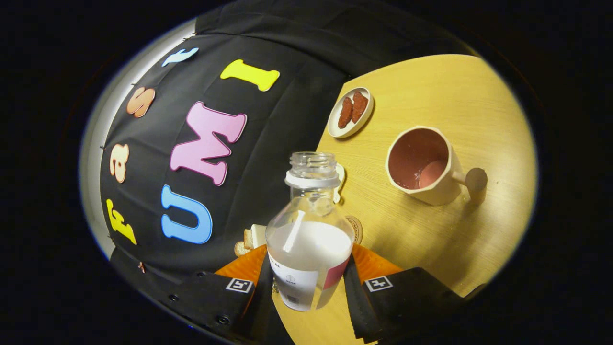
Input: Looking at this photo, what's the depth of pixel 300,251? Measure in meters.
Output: 0.084 m
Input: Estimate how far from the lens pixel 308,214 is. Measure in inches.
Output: 3.7 in
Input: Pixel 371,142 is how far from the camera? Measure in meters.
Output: 0.349 m
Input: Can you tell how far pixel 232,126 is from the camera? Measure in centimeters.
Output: 57.4 cm
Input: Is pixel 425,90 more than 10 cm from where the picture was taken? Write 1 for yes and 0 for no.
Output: 1
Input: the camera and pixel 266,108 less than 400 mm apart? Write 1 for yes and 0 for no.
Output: 0
